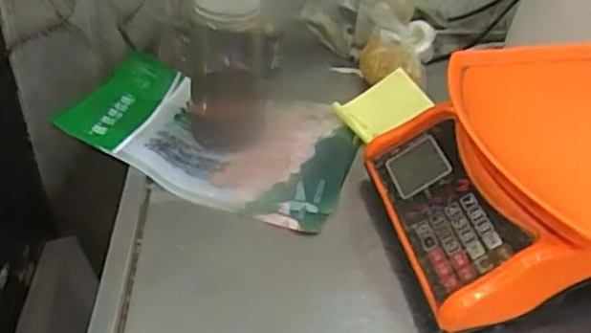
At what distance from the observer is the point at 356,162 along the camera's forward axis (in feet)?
2.29

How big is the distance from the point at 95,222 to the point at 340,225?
69.3cm

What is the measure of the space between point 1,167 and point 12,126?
0.321 feet

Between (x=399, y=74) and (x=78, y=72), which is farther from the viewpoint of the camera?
(x=78, y=72)

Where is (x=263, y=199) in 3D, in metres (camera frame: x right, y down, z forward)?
(-0.033, 0.034, 0.652)

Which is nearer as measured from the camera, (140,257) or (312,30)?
(140,257)

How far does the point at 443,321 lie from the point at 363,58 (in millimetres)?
413

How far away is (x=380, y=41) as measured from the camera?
0.81 m

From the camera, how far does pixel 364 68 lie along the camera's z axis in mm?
820

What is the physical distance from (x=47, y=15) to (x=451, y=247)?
2.259 feet

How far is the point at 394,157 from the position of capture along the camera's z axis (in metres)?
0.64

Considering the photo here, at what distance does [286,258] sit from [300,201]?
0.07 m

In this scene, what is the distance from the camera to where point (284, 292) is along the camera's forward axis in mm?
558

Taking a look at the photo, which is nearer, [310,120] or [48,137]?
[310,120]

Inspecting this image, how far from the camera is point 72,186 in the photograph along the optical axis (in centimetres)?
113.6

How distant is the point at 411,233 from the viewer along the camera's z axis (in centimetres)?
57.7

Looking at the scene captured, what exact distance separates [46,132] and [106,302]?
64.1 centimetres

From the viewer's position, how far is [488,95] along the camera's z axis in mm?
609

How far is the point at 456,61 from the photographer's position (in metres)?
0.62

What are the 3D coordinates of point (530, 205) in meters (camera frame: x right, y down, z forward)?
(0.183, 0.030, 0.493)

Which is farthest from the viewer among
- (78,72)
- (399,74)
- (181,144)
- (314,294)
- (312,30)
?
(78,72)

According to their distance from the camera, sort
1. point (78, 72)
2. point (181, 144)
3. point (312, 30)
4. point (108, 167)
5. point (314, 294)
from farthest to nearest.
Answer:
point (108, 167) > point (78, 72) > point (312, 30) > point (181, 144) > point (314, 294)

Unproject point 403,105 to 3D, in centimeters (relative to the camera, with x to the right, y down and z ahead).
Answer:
(12.7, -7.2, 74.7)
